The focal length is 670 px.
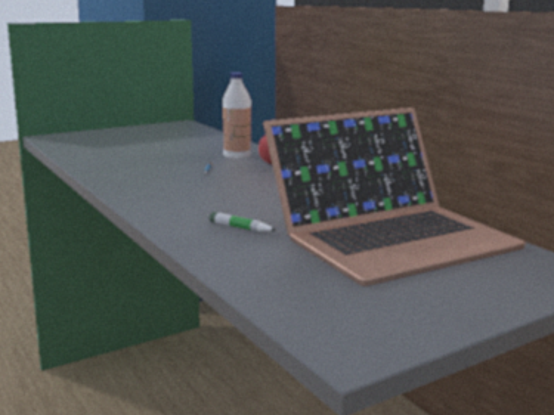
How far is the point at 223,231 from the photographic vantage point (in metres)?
1.17

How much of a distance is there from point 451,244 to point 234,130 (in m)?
0.75

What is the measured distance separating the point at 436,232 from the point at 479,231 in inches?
2.98

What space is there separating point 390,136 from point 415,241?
24.7cm

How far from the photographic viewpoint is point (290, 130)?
45.75 inches

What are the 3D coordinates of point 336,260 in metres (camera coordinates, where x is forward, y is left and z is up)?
(1.013, -0.089, -0.079)

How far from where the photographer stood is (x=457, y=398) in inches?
71.74

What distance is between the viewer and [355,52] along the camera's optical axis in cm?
194.3

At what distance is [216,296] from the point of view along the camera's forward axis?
936 mm

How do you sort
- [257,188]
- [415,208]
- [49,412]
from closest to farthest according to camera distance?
[415,208] < [257,188] < [49,412]

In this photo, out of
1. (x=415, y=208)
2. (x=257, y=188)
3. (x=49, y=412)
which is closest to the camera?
(x=415, y=208)

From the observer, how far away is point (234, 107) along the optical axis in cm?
165.2

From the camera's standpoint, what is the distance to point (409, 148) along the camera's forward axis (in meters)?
1.26

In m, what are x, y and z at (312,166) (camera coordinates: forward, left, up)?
(1.167, -0.062, 0.072)

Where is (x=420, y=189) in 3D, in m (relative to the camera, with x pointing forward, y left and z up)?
(1.256, -0.269, 0.034)

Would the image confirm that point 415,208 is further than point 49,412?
No

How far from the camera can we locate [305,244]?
1.08 m

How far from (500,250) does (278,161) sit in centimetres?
38.7

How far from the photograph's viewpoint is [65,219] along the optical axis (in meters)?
2.06

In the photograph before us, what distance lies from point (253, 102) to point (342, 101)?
0.56 meters

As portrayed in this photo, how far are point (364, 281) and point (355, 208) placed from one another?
0.26m
